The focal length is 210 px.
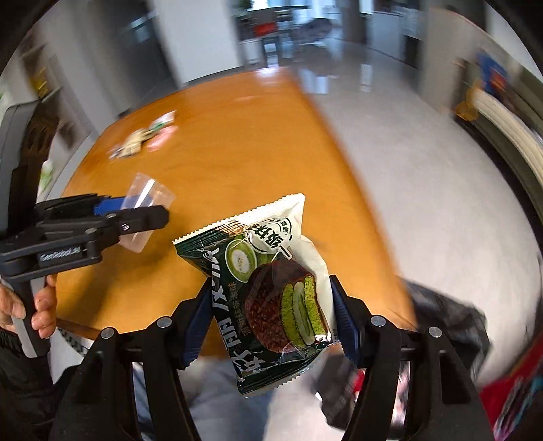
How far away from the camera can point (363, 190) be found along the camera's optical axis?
0.765ft

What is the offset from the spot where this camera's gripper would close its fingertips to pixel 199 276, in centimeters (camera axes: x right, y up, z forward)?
(-7.6, -1.2, 7.4)

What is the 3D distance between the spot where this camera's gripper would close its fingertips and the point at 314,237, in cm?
9.5

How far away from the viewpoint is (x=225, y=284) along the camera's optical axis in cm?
10.0

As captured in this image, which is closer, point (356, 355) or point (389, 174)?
point (356, 355)

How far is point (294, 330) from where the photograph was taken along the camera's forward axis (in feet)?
0.29

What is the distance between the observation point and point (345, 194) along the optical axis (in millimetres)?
233

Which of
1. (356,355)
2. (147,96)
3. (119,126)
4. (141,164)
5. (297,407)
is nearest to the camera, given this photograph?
(356,355)

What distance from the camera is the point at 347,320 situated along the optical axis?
0.08 metres

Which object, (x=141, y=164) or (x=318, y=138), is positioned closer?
(x=318, y=138)

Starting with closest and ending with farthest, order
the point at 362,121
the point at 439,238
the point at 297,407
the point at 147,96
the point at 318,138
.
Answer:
the point at 297,407, the point at 318,138, the point at 439,238, the point at 362,121, the point at 147,96

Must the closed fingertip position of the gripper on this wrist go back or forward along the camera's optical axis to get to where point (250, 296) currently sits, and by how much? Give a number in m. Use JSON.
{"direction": "back", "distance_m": 0.033}

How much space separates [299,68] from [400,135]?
1.63 meters

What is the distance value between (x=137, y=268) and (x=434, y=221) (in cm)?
93.6

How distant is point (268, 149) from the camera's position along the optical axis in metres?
0.29

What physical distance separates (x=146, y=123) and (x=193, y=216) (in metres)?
0.44

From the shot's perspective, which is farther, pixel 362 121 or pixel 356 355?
pixel 362 121

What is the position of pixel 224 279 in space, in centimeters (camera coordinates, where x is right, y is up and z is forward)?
(-2.4, -2.5, 10.1)

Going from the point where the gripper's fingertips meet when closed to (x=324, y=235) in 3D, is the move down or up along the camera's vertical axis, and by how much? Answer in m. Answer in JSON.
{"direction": "up", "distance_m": 0.031}

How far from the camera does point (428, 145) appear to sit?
89.5 centimetres

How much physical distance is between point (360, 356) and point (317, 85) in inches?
76.05

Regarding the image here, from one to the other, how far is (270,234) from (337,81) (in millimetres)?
2044

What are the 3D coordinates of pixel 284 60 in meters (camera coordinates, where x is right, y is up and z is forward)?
(0.174, 2.300, 2.132)

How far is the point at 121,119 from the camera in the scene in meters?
0.57

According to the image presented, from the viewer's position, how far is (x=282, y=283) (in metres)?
0.10

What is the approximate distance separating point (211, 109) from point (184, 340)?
1.593 ft

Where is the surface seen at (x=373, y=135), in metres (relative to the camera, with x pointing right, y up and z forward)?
(0.562, 0.526, 0.969)
